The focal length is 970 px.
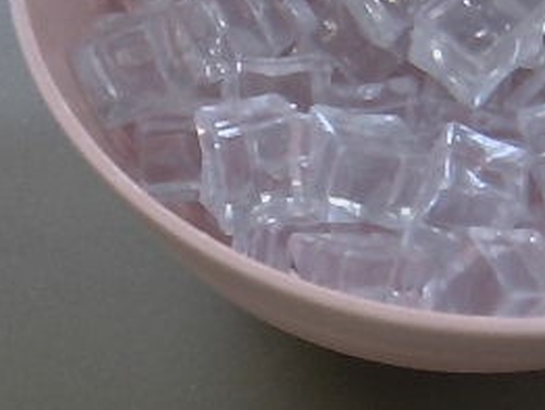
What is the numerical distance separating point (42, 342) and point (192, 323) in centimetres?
4.4

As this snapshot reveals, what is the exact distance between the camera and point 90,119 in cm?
22.6

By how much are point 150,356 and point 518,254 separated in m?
0.107

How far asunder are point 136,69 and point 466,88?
3.08 inches

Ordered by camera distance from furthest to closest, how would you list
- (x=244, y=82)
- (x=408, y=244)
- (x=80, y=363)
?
(x=80, y=363)
(x=244, y=82)
(x=408, y=244)

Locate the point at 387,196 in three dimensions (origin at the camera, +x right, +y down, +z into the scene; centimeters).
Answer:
(2.6, -0.2, 22.4)

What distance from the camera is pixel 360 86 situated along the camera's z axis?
9.78 inches

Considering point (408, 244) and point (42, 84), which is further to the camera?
point (408, 244)

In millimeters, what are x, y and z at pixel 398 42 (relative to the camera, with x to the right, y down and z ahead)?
(30, -39, 252)

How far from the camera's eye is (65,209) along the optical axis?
29.5 centimetres

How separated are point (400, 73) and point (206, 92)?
0.157 feet

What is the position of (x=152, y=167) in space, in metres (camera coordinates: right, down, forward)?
(-0.029, -0.009, 0.233)

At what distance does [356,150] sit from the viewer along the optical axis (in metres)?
0.226

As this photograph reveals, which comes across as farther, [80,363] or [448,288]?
[80,363]

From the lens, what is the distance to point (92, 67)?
0.236 meters

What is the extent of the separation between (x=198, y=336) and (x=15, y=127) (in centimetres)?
9.6

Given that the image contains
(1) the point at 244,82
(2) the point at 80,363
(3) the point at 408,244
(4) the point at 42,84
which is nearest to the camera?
(4) the point at 42,84

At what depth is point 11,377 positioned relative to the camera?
0.879 ft

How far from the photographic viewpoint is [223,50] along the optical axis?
24.6 centimetres

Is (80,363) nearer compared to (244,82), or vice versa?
(244,82)

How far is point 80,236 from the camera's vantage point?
29.0cm

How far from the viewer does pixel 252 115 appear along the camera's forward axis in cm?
22.9

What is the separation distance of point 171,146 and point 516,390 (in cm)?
11.3
